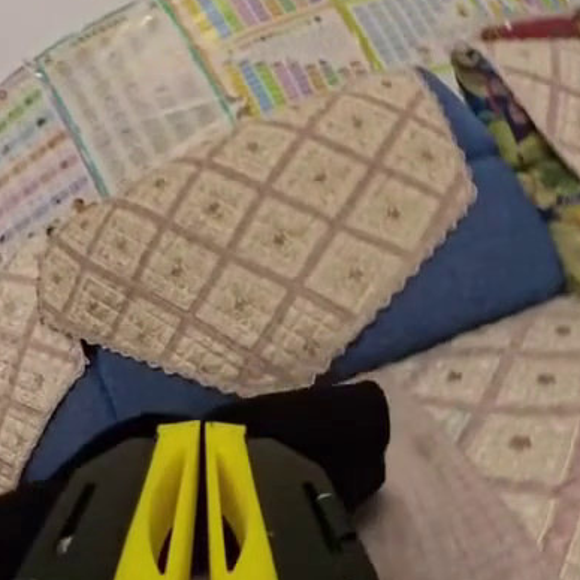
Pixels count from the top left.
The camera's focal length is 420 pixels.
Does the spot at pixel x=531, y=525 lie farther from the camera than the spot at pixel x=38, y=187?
no

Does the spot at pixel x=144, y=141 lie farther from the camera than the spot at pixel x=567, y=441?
yes

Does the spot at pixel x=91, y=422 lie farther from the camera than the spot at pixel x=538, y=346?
yes

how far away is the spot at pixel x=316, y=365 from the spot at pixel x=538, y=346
about 0.507 m

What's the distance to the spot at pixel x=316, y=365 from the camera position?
about 0.979 m

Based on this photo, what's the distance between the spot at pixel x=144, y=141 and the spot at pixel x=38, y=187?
about 0.492 m

